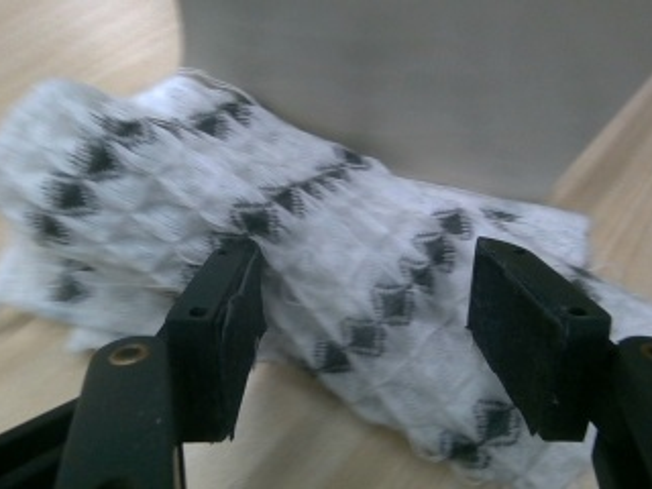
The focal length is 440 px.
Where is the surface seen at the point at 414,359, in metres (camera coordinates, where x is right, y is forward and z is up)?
(0.019, 0.096, -0.025)

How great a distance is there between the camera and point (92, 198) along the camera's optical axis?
0.11m

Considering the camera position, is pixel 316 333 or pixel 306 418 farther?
pixel 306 418

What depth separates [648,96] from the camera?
0.17 meters

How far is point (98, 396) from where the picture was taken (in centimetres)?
5.8

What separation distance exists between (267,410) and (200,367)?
0.06m

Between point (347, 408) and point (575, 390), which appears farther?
point (347, 408)

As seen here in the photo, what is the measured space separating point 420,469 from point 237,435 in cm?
4.9

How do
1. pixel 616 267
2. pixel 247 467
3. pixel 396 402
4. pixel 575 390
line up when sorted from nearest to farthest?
pixel 575 390 < pixel 396 402 < pixel 247 467 < pixel 616 267

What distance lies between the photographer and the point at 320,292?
0.10 m

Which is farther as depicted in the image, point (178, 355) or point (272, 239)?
point (272, 239)

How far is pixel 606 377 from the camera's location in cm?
6.8

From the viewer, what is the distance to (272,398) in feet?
0.41

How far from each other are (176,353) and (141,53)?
149mm

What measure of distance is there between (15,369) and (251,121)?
100 millimetres

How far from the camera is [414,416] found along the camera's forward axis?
9.5 centimetres

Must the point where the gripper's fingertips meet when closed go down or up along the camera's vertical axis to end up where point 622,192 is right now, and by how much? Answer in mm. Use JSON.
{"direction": "up", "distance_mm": 26}

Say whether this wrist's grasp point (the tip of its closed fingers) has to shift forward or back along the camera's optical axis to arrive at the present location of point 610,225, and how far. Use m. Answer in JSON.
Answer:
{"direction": "forward", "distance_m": 0.036}

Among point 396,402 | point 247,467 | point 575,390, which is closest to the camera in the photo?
point 575,390

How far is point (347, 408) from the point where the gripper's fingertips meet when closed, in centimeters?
4.0

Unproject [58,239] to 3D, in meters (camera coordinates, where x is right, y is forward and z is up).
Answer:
(-0.062, 0.102, 0.001)

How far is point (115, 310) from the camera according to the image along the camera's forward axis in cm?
10.3

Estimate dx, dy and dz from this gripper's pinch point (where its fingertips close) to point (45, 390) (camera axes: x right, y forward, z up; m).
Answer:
(-0.088, 0.010, -0.034)

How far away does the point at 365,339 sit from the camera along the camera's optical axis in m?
0.10

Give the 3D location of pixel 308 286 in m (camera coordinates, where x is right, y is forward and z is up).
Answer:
(-0.004, 0.100, -0.009)

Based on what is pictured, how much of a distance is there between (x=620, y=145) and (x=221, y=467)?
6.85 inches

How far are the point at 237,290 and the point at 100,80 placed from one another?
5.27 inches
